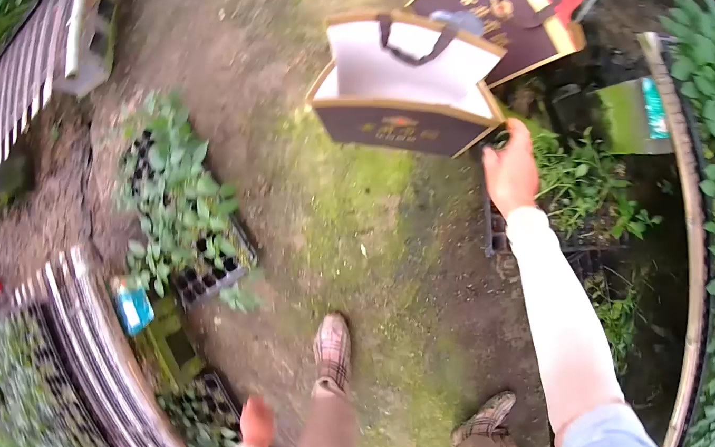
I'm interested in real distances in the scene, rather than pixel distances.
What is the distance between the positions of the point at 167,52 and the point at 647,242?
1.80m

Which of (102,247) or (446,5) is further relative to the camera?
(102,247)

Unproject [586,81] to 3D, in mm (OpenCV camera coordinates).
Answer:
(722, -474, 782)

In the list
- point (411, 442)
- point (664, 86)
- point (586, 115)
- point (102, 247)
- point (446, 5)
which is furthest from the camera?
point (102, 247)

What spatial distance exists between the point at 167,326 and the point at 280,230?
1.368ft

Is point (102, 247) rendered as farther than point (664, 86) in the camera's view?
Yes

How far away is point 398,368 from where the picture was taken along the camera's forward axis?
2.706 ft

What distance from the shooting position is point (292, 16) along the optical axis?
78.5 cm

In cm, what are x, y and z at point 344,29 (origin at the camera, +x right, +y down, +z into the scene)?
(-3.0, -33.1, 48.4)

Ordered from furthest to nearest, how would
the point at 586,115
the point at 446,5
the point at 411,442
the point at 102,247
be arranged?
the point at 102,247 > the point at 411,442 > the point at 586,115 > the point at 446,5

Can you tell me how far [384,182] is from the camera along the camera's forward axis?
0.79m

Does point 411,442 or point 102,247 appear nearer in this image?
point 411,442

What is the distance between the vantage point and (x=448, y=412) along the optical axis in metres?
0.83

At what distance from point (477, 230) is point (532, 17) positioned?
0.54 meters

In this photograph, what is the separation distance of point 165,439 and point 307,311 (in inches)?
21.33

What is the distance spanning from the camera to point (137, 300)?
0.66 metres

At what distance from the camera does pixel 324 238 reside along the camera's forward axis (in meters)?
0.82

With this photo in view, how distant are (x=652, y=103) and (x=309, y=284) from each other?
0.96 metres

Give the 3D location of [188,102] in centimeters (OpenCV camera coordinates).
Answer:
(-51.3, -36.1, 83.1)

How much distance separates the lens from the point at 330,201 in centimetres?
81.0

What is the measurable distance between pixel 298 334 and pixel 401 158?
0.53m

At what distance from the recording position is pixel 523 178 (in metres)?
0.41

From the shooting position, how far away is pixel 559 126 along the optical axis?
804mm
